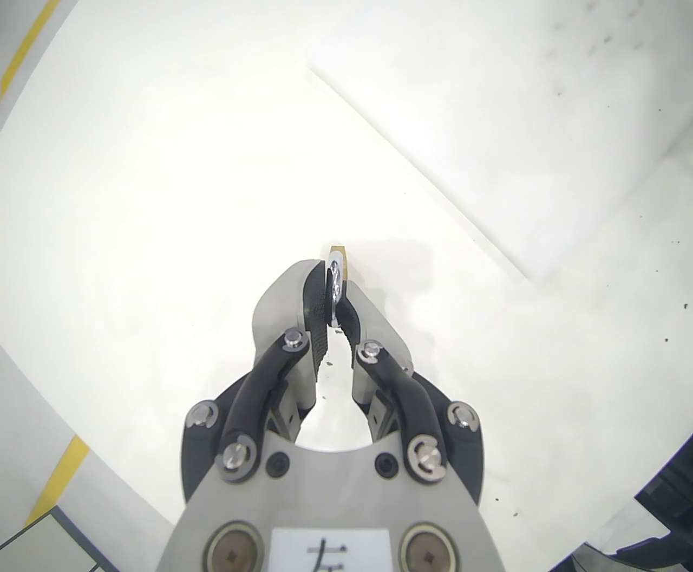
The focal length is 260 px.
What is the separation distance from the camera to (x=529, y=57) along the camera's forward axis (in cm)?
14.5

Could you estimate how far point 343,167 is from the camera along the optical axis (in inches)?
6.46

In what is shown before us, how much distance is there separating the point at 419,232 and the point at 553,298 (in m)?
0.096

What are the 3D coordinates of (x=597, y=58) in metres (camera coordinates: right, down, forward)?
(0.165, -0.144, 0.139)

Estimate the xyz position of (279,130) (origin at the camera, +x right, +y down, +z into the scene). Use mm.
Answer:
(-37, -101, 166)

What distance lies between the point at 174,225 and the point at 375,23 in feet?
0.617

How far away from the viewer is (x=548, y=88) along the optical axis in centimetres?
14.6

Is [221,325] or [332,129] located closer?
[332,129]

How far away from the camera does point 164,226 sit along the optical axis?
0.590 feet

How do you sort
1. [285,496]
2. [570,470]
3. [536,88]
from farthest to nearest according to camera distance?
[570,470]
[536,88]
[285,496]

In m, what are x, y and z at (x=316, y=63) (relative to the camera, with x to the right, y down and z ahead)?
(-0.013, -0.143, 0.159)

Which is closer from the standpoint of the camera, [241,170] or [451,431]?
[451,431]

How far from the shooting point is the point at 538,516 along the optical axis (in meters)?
0.175

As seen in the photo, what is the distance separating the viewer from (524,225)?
0.512 feet

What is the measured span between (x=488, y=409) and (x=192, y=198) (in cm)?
24.9

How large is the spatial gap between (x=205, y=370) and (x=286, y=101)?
0.194 metres

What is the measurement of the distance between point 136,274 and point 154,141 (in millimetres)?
96

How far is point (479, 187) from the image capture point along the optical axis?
0.514 ft

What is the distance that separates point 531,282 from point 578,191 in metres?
0.063

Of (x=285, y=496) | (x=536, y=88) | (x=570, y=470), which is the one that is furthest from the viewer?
(x=570, y=470)

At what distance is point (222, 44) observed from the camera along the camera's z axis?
0.538 ft

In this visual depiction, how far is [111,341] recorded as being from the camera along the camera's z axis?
0.192 metres
